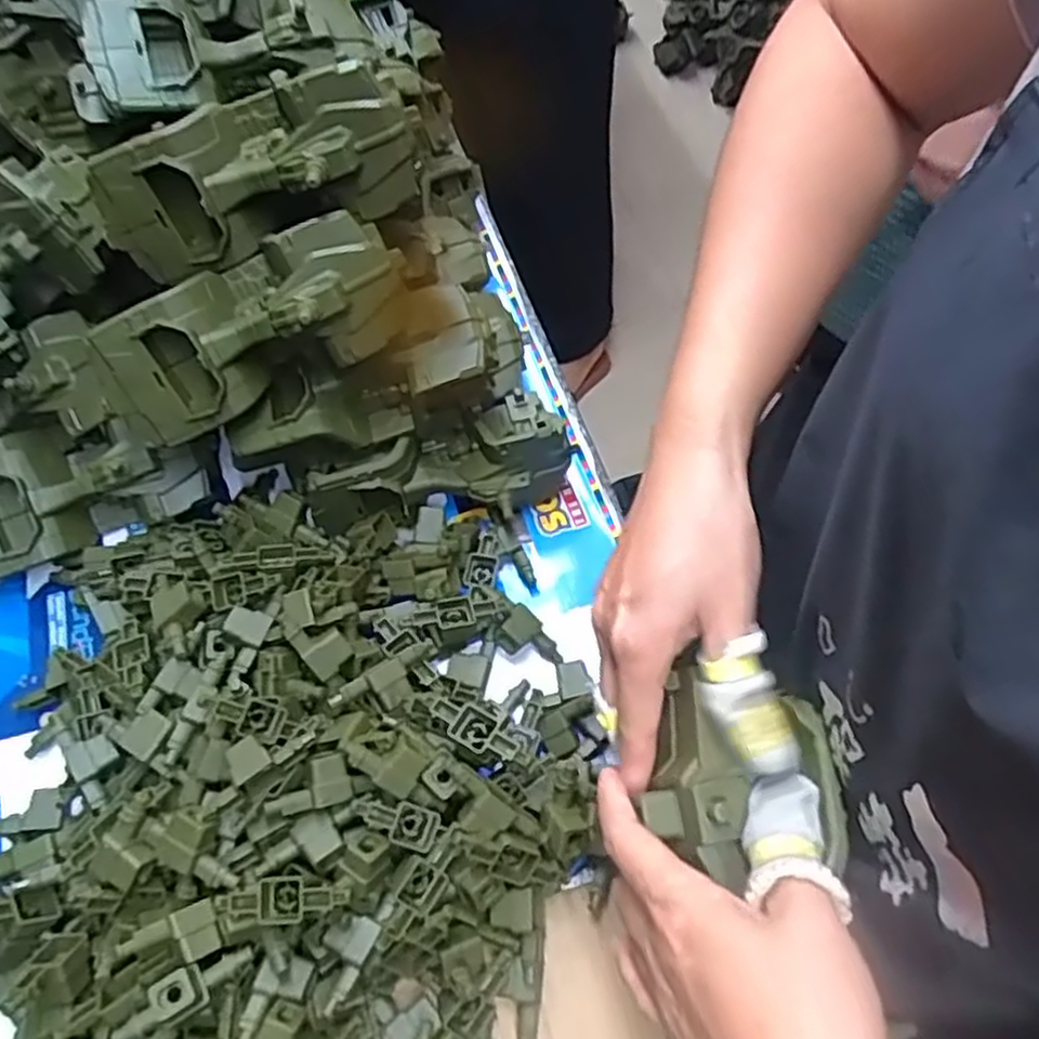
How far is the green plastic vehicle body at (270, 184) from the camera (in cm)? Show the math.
Edge pixels: (104, 224), (409, 123)
Physical span: about 17.6 cm
Apparent span = sqrt((409 - 104)^2 + (224 - 123)^2) = 321 px
Focal length: about 810 px
Distance from the camera = focal length * physical span / apparent span = 810 * 17.6 / 321 = 44.4 cm
